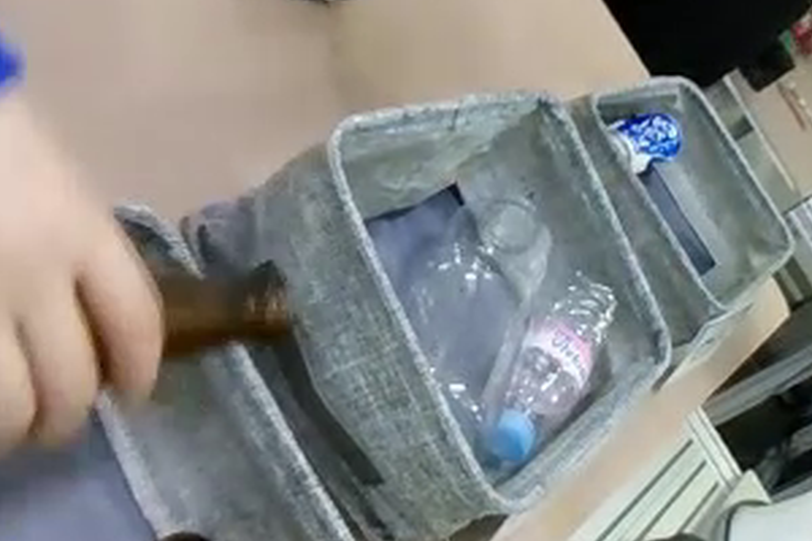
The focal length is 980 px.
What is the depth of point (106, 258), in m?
0.285
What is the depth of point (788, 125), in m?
2.062
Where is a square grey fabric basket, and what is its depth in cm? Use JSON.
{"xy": [374, 426], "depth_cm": 48.2}
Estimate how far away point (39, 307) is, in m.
0.267
